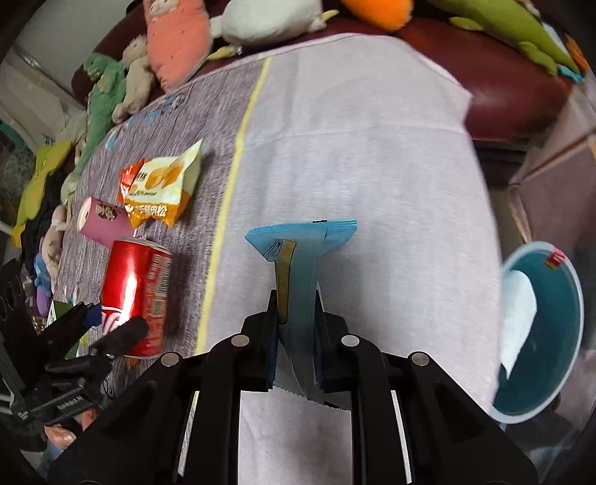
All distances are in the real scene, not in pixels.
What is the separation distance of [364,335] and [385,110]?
0.218 metres

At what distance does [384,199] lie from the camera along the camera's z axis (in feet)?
0.586

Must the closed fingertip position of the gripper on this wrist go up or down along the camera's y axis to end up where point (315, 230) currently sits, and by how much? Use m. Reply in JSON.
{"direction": "up", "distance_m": 0.041}

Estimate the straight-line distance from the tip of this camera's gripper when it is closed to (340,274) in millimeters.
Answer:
56

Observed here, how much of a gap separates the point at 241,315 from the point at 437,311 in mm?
159

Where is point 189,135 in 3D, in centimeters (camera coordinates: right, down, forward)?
(-16.1, -15.9, 29.8)

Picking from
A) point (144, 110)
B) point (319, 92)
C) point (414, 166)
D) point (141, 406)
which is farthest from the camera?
point (144, 110)

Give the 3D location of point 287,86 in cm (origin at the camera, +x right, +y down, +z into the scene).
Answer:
(-1.0, -21.0, 26.2)

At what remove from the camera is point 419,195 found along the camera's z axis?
169mm

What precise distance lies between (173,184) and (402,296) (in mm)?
236

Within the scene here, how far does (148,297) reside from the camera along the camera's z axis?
0.142m

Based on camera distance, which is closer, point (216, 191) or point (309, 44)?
point (216, 191)

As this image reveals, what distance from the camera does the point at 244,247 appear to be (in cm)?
20.7

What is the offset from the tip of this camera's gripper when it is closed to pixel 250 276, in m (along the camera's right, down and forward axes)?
(-0.040, -0.005, 0.066)

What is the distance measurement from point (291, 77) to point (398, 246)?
0.274 m

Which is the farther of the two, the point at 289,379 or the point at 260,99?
the point at 260,99

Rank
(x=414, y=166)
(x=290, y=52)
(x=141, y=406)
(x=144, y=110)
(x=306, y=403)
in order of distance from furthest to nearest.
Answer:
1. (x=144, y=110)
2. (x=290, y=52)
3. (x=414, y=166)
4. (x=306, y=403)
5. (x=141, y=406)

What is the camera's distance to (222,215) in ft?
0.749

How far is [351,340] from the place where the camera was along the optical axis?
76 mm

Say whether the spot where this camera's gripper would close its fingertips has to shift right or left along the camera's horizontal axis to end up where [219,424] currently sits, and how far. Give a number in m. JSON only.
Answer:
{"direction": "left", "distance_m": 0.020}

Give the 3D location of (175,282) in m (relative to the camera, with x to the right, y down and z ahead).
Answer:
(-0.130, 0.046, 0.223)

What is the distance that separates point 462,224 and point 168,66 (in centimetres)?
84.6

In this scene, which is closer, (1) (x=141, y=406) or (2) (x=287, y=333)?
(1) (x=141, y=406)

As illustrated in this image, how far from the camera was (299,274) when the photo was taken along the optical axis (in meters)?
0.101

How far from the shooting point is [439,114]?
0.184 m

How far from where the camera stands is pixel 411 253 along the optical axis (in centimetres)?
15.9

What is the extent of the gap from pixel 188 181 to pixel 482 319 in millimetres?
303
